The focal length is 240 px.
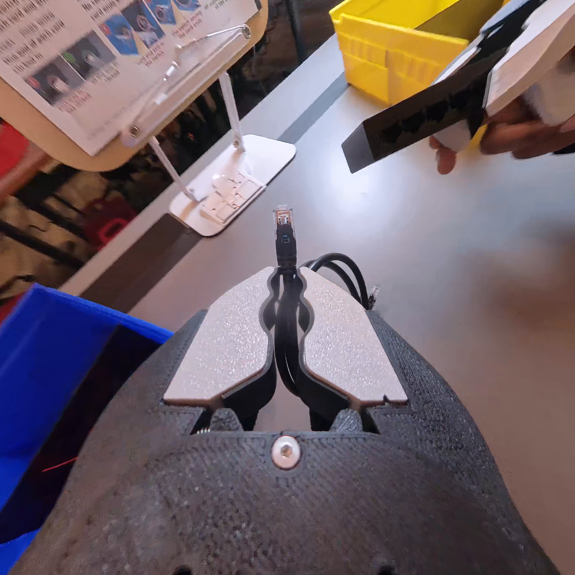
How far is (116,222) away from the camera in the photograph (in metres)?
1.411

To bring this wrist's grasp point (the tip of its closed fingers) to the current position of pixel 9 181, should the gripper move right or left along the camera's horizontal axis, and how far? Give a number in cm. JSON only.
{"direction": "left", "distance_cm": 120.7}

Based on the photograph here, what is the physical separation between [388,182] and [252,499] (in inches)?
14.15

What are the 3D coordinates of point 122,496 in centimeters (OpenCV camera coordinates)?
(-3.0, 3.8, 4.3)

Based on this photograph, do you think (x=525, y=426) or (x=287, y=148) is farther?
(x=287, y=148)

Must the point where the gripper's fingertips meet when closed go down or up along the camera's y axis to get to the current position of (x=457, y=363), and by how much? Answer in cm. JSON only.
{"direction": "down", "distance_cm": 7.4}

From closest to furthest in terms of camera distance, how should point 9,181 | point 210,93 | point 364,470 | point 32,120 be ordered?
1. point 364,470
2. point 32,120
3. point 9,181
4. point 210,93

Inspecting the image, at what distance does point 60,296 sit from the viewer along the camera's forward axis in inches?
11.19

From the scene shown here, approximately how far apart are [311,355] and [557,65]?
8.04 inches

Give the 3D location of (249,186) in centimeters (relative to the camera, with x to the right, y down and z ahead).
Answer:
(-6.4, -17.0, 40.5)

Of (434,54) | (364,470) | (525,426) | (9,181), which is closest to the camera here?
(364,470)

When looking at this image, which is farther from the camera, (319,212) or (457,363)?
(319,212)

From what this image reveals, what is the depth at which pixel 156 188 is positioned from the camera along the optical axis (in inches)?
76.69

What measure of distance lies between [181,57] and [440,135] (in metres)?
0.297

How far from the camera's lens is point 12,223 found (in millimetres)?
2803

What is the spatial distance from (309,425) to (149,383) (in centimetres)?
19.3

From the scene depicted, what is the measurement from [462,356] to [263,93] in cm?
243.8

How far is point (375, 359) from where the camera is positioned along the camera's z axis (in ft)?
0.247

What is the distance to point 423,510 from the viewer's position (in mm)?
42

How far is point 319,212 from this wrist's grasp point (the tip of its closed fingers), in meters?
0.222

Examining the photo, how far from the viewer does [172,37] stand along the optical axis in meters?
0.269

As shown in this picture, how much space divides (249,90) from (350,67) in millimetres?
2035

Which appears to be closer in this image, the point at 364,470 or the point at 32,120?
the point at 364,470

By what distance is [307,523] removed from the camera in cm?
4.1

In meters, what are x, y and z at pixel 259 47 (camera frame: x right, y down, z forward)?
(-0.196, -1.682, 1.691)

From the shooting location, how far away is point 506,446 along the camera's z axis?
17.4 centimetres

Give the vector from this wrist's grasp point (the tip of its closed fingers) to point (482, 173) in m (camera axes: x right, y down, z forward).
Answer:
(0.229, -0.125, 0.139)
